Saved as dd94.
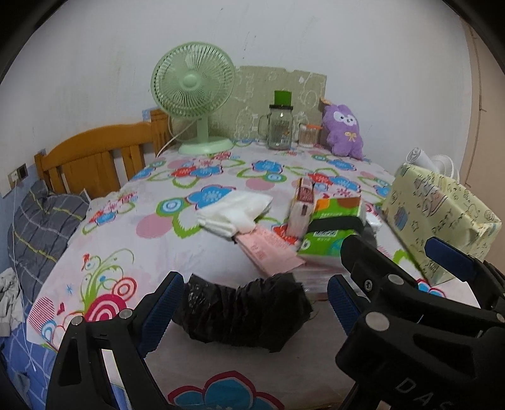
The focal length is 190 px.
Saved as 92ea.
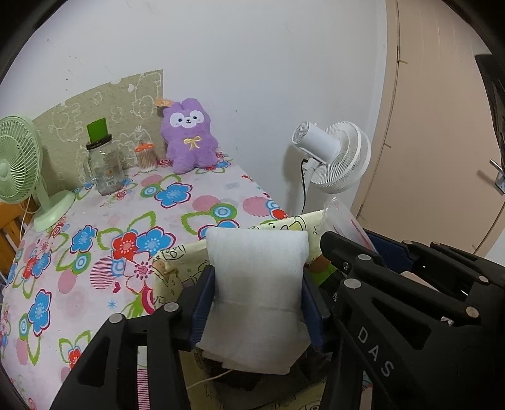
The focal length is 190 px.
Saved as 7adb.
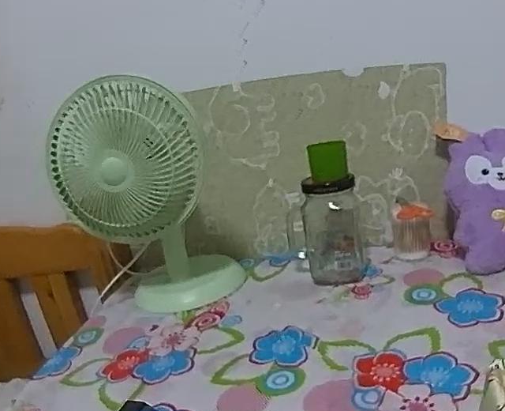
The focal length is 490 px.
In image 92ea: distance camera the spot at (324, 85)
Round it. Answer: The estimated depth of the spot at (324, 85) from the camera is 63 centimetres.
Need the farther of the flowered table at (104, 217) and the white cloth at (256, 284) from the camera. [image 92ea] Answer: As for the flowered table at (104, 217) and the white cloth at (256, 284), the farther away is the flowered table.
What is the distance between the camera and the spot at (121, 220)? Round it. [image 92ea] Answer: Along the camera's viewing axis, the spot at (121, 220) is 32 centimetres out.
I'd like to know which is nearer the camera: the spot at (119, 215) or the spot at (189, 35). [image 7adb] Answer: Between the spot at (189, 35) and the spot at (119, 215), the nearer to the camera turns out to be the spot at (119, 215).
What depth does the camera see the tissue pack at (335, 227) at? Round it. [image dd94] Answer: Seen from the camera, the tissue pack at (335, 227) lies at a depth of 17 centimetres.
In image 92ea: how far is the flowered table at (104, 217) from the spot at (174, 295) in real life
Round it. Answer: Measured in 3D, the distance from the spot at (174, 295) to the flowered table at (104, 217) is 32 centimetres.
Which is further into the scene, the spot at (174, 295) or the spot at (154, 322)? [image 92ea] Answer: For the spot at (174, 295) versus the spot at (154, 322), the deeper object is the spot at (174, 295).
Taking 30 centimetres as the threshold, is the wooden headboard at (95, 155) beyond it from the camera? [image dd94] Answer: Yep
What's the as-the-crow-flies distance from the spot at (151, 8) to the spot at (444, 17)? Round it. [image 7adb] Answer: Measured point to point, the spot at (151, 8) and the spot at (444, 17) are 46 centimetres apart.
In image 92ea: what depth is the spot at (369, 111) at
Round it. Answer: The spot at (369, 111) has a depth from the camera of 81 centimetres.
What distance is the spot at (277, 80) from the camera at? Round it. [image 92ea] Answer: The distance from the camera to the spot at (277, 80) comes out to 55 centimetres.
